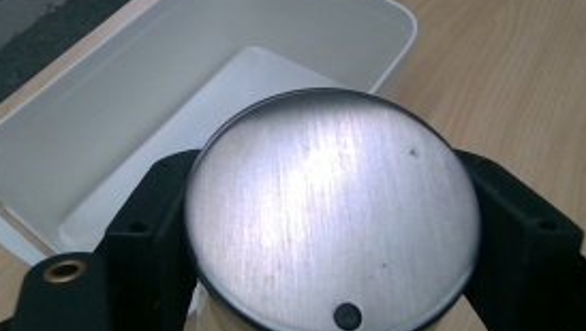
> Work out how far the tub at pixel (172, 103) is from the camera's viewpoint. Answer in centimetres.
38.7 cm
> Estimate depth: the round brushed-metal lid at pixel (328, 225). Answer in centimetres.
7.6 cm
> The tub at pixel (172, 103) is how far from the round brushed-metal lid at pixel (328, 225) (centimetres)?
33.5 cm
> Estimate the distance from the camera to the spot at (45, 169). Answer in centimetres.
30.9 cm
